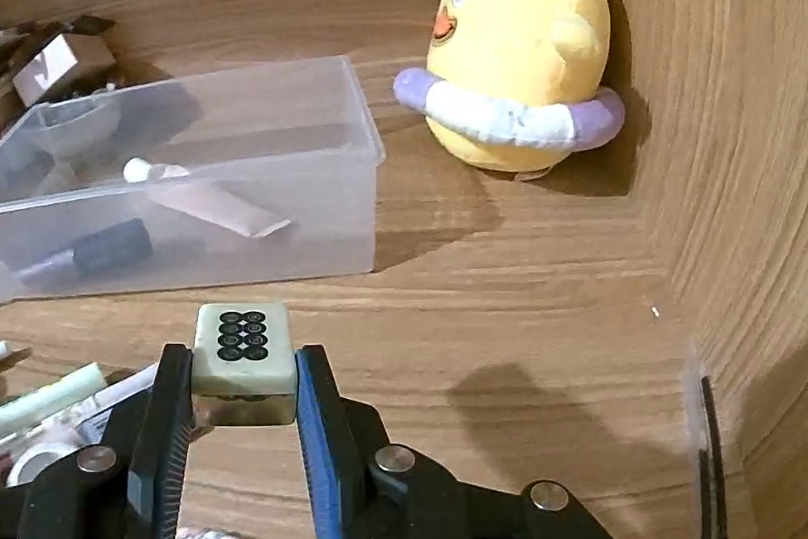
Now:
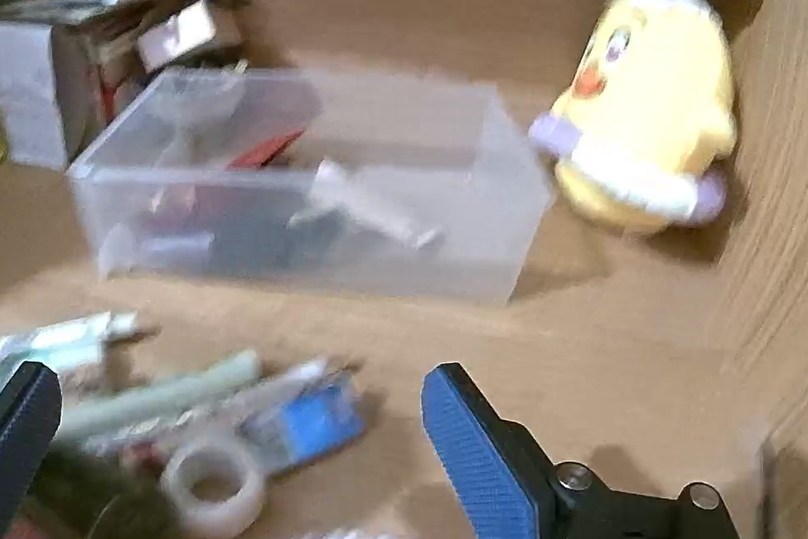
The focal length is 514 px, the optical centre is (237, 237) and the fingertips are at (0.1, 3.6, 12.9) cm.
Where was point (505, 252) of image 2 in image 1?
[356, 222]
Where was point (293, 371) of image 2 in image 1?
[139, 373]
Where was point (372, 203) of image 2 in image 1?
[221, 197]
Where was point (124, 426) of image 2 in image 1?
out of view
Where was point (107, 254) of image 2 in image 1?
out of view
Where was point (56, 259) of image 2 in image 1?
out of view
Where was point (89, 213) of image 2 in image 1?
out of view
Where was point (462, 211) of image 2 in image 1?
[310, 188]
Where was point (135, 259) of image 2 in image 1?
[14, 287]
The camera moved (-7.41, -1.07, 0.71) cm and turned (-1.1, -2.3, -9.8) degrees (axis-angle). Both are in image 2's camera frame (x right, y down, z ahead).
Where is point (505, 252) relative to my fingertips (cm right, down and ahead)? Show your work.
Same point in image 1: (356, 222)
Lens distortion: too large to triangulate
Estimated depth ≈ 24.6 cm
Right of the camera ≈ 14.2 cm
Down from the camera ≈ 0.8 cm
From the fingertips = (right, down, depth) − fingertips = (14.2, 0.8, 24.6) − (0.1, 3.6, 12.9) = (14.1, -2.8, 11.7) cm
If I closed now, would that point be between the fingertips? no
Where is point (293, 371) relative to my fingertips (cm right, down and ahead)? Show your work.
Same point in image 1: (139, 373)
Lens distortion: small
With the camera's turn undone = (139, 373) rotated by (1.1, 2.3, 9.8) degrees = (140, 345)
Shift in x = 140 − 293 = -153 px
Pixels from centre = 140 − 237 = -97 px
Depth = (focal length × move right − pixels from centre × move ahead) / shift = (514 × (-7.41) − (-97) × 0.71) / (-153) = (-3808.74 − (-68.87)) / (-153) = -3739.87 / (-153) = 24.4 cm
Right of the camera ≈ 2.8 cm
Down from the camera ≈ 6.5 cm
From the fingertips = (right, down, depth) − fingertips = (2.8, 6.5, 24.4) − (0.1, 3.6, 12.9) = (2.7, 2.9, 11.5) cm
If I closed now, would that point be between the fingertips? no
